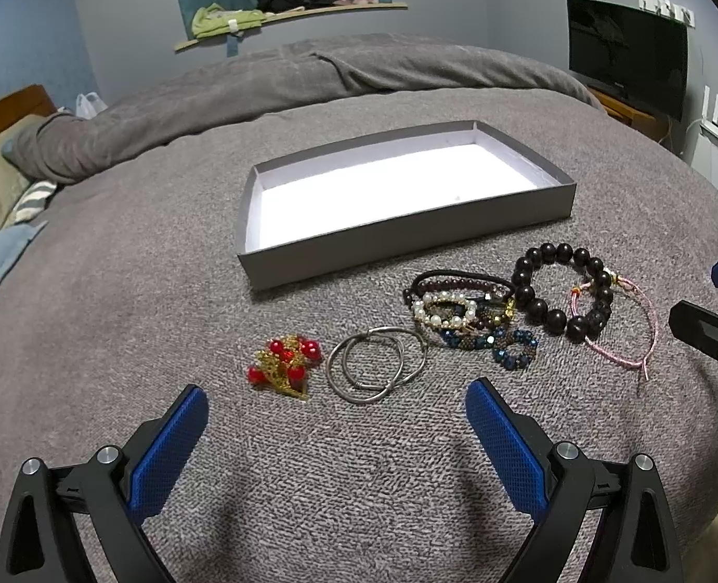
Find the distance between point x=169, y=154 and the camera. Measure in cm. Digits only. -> 56.9
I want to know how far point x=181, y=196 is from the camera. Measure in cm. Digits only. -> 39.4
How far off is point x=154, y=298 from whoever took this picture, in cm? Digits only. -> 25.0
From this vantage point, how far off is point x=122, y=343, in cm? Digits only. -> 21.4
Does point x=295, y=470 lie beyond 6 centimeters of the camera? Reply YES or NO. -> YES.
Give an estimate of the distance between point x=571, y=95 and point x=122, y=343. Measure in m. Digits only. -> 1.115
